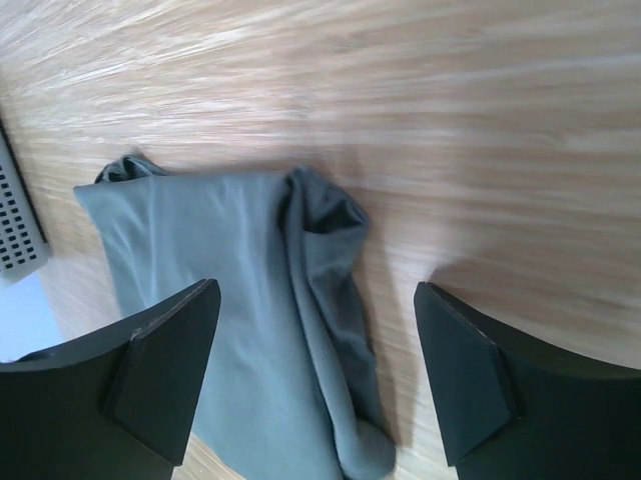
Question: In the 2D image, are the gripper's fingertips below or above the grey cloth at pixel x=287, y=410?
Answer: above

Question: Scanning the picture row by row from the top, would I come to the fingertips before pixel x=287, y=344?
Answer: yes

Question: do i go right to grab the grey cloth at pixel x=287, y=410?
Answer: no

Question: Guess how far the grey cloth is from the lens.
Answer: 191 mm

